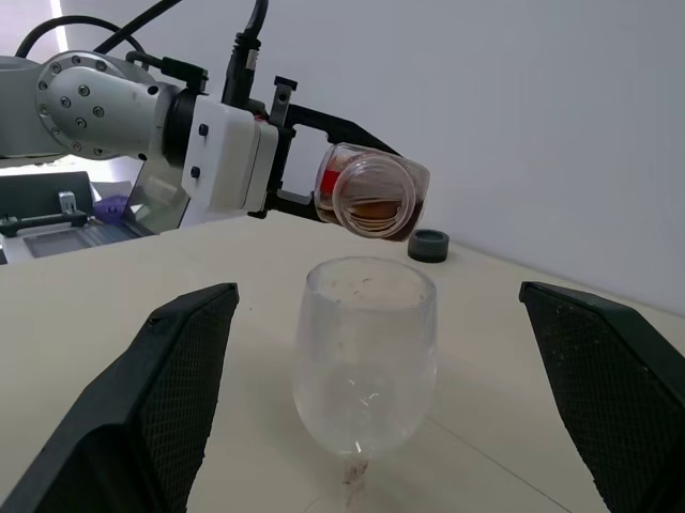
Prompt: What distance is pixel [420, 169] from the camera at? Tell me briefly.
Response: 218 mm from the camera.

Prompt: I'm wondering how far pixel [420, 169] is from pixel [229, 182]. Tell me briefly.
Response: About 97 mm.

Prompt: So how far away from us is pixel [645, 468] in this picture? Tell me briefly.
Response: Maybe 63 mm.

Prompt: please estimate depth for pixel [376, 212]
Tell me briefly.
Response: I'd say 215 mm.

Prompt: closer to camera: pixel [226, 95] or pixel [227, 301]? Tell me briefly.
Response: Pixel [227, 301], it seems.

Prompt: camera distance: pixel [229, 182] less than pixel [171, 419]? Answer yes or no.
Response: No

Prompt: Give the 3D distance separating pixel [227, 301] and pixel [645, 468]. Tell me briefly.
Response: Estimated: 83 mm.

